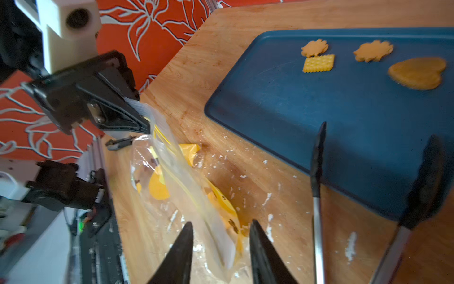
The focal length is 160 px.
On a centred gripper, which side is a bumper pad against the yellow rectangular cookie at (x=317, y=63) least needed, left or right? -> left
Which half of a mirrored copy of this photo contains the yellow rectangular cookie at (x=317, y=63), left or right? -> left
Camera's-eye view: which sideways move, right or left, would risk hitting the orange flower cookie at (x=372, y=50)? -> right
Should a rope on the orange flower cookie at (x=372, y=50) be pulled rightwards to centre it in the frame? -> no
